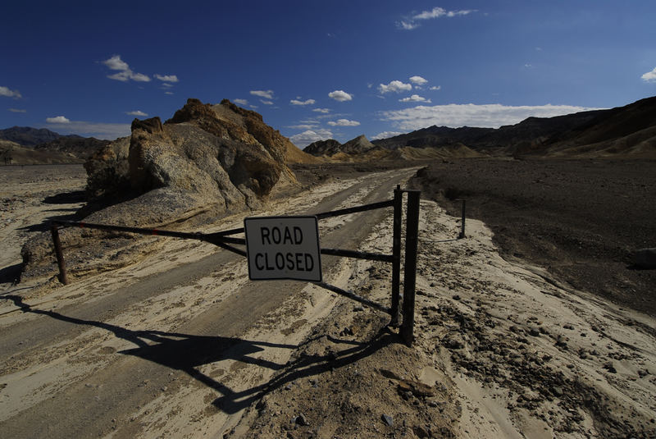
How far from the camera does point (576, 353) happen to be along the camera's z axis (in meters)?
3.50

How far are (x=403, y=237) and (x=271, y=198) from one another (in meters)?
9.11

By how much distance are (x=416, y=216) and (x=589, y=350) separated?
111 inches

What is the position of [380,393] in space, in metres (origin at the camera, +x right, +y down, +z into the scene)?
(0.44, 1.47, 2.59)

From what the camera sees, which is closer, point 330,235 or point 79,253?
point 79,253

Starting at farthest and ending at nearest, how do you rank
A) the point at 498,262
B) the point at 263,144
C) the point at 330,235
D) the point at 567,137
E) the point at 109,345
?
the point at 567,137 → the point at 263,144 → the point at 330,235 → the point at 498,262 → the point at 109,345

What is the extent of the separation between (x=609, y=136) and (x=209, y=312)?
70.2 m

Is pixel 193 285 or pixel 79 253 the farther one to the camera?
pixel 79 253

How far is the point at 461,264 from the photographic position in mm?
6457

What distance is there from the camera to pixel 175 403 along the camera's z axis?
9.18ft

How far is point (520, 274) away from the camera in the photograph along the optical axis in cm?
608

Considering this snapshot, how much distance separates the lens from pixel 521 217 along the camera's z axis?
10.4 meters

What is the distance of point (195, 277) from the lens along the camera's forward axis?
5.93m

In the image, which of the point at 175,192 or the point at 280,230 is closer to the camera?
the point at 280,230

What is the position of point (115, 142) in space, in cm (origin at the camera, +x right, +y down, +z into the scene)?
(-1152, -417, 1656)

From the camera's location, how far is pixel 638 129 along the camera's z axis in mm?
49156

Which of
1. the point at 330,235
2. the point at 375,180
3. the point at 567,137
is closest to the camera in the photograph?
the point at 330,235

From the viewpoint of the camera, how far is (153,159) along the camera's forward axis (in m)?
10.5

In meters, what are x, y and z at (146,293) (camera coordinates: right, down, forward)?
(-3.14, 1.28, 5.29)

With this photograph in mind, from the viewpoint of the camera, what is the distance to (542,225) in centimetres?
914

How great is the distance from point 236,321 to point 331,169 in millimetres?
39998

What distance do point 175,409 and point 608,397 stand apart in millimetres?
3921

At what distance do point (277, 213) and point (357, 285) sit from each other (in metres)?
8.13
